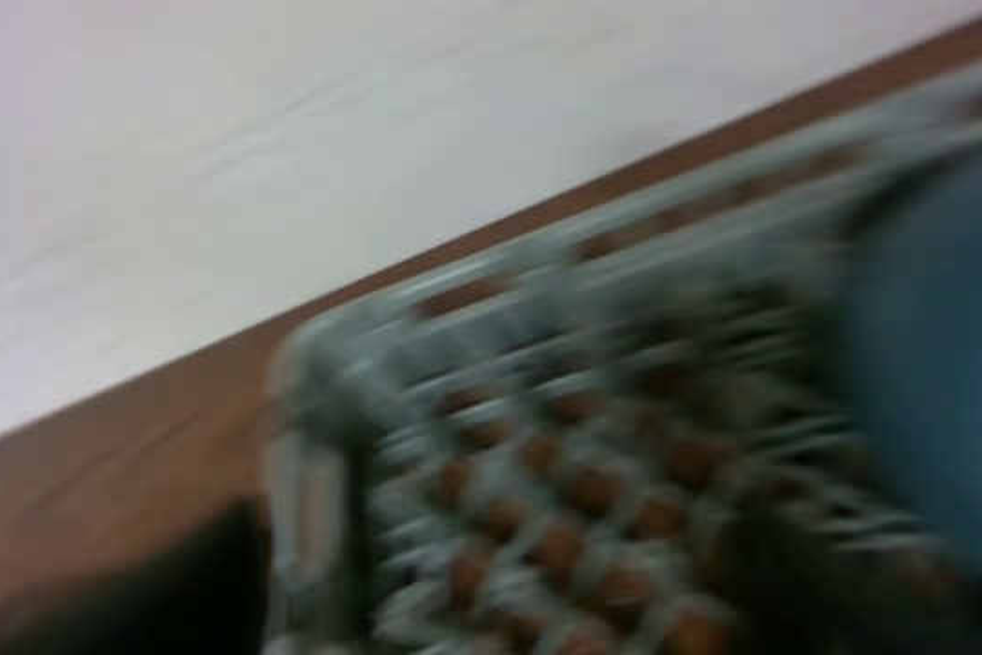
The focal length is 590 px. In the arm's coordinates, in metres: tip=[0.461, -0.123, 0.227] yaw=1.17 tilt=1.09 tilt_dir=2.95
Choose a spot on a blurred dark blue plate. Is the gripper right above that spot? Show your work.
Blurred dark blue plate: pixel (971, 364)
Spot straight below the gripper: below the image
Gap right in the image ≈ 0.123 m
Gap up in the image ≈ 0.075 m
Image right, in the arm's axes = (cos(yaw), sin(yaw)) = (cos(1.17), sin(1.17)) = (0.390, 0.921)
Image up, in the arm's axes = (-sin(yaw), cos(yaw)) = (-0.921, 0.390)
Move = gap right × image right + gap up × image up = 0.123 × (0.390, 0.921) + 0.075 × (-0.921, 0.390) = (-0.021, 0.143) m
Target = tip + move = (0.461, -0.123) + (-0.021, 0.143) = (0.440, 0.020) m
Distance to move = √((-0.021)² + 0.143²) = 0.145 m
Lined up (within 0.02 m)? 0.145 ≥ 0.02, so no
